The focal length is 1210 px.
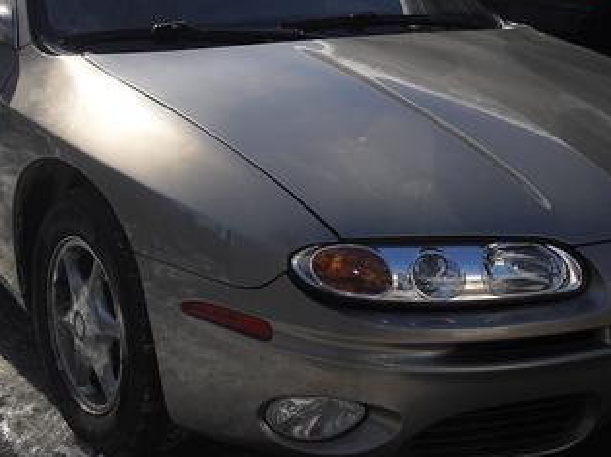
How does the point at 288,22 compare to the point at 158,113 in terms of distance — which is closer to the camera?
the point at 158,113

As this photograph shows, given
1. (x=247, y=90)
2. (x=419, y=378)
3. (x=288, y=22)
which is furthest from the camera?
(x=288, y=22)

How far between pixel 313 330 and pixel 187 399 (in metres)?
0.43

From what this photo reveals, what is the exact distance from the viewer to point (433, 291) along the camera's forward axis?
8.64 ft

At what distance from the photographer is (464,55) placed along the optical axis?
11.9 ft

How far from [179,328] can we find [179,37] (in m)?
1.02

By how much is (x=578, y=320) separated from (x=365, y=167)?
1.93 feet

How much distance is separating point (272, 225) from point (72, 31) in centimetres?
117

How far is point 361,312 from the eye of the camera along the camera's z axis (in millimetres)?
2609

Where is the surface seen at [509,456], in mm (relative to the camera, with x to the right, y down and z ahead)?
(459, 511, 2774)

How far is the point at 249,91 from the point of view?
312 centimetres

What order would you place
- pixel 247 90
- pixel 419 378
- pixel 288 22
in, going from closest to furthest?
pixel 419 378 < pixel 247 90 < pixel 288 22

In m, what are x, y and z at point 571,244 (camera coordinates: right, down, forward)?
(0.59, 0.04, 2.72)

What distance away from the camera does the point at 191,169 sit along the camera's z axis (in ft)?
9.25

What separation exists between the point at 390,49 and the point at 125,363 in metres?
1.25

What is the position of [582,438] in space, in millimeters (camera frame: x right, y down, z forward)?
(632, 478, 2805)

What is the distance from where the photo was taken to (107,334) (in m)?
3.16

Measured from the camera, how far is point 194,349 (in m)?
2.81

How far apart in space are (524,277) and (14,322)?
2110mm

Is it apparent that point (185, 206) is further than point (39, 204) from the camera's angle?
No

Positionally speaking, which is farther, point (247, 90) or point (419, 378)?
point (247, 90)

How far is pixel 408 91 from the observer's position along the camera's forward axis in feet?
10.6

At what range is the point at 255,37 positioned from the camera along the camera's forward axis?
11.6 ft
